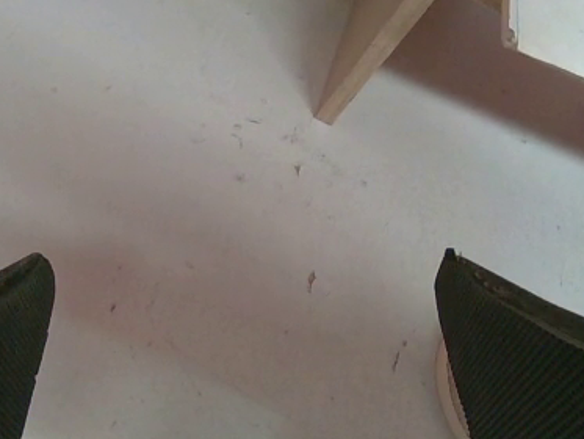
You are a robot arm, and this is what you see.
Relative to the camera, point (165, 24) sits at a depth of 337 mm.
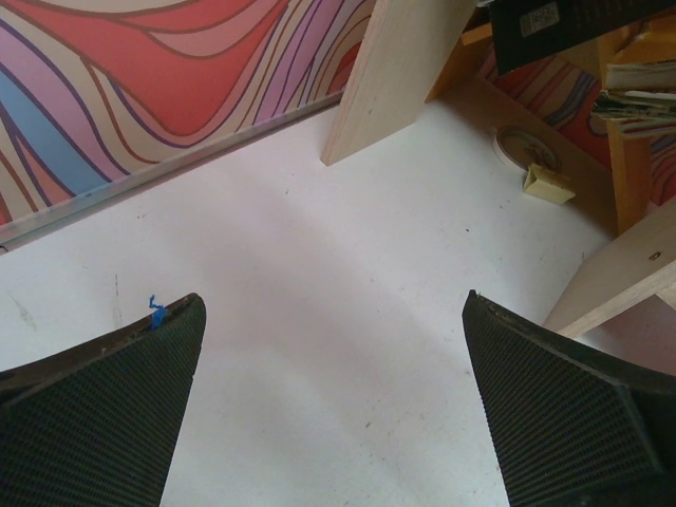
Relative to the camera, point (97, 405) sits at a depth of 83 mm.
